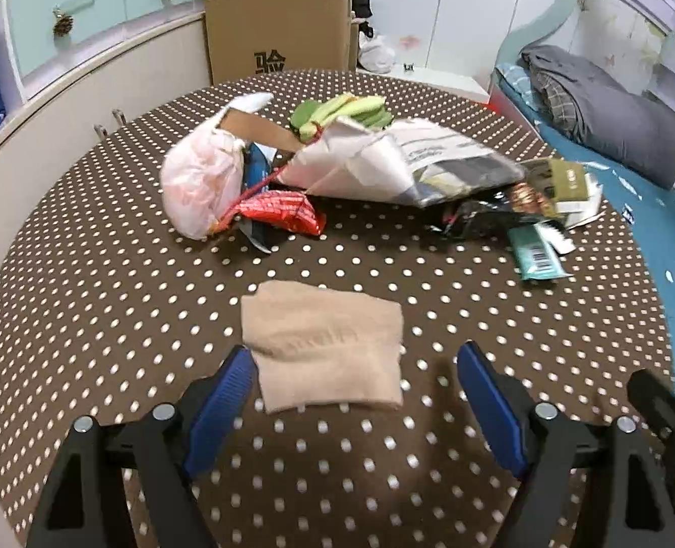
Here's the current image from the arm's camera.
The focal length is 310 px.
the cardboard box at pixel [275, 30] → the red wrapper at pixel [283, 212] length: 91.8 cm.
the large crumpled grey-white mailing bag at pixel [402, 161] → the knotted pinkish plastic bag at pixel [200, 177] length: 9.3 cm.
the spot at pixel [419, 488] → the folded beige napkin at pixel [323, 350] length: 6.7 cm.
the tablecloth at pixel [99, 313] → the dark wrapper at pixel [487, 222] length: 22.3 cm.
